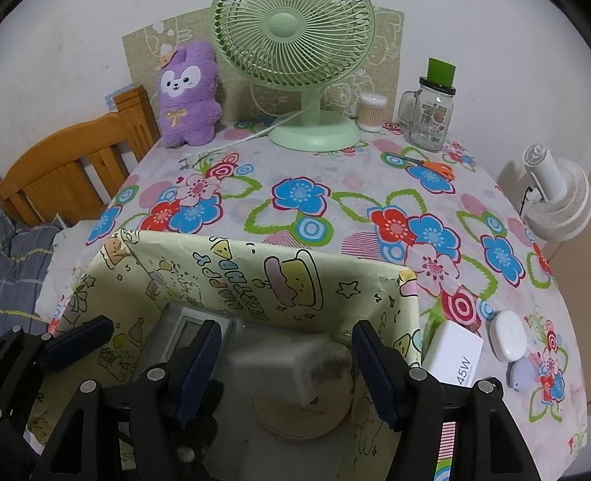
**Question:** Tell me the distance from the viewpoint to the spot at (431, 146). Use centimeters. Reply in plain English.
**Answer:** Around 40.3 centimeters.

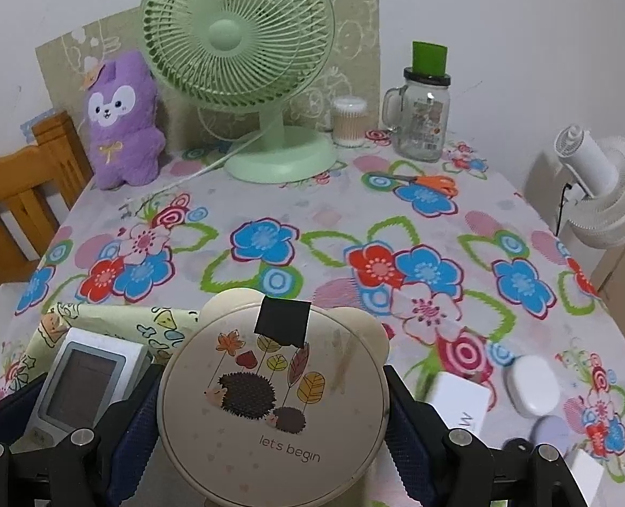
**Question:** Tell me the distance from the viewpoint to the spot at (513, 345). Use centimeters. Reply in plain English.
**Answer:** Around 24.9 centimeters.

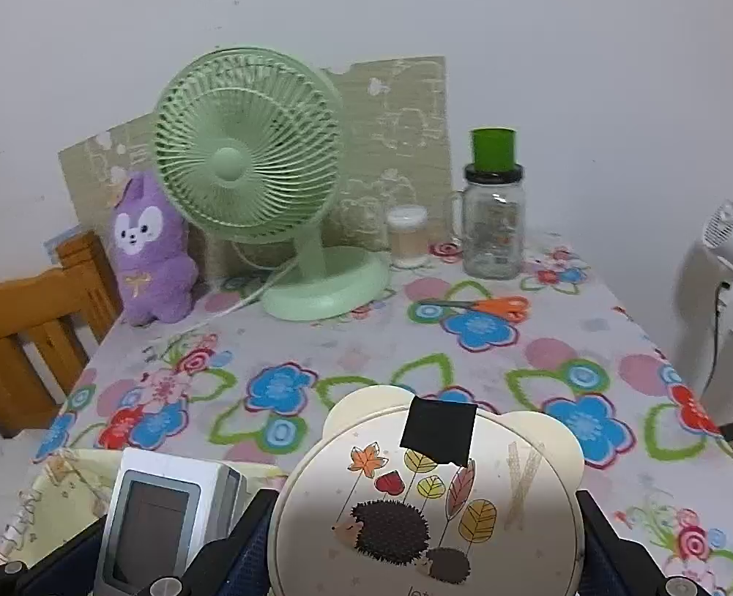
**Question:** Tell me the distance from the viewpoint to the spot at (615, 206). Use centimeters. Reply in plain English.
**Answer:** Around 65.2 centimeters.

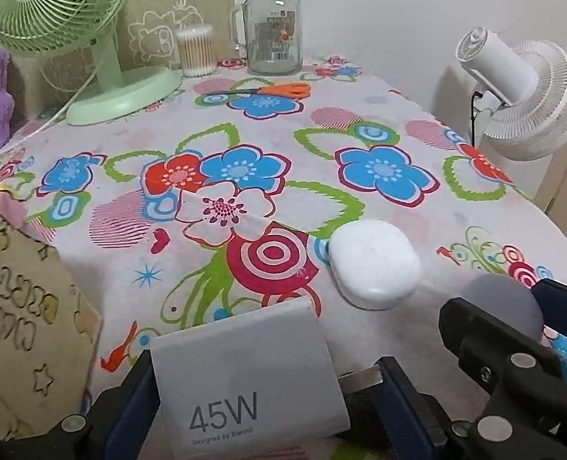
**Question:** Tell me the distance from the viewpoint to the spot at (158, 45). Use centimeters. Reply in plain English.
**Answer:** Around 48.1 centimeters.

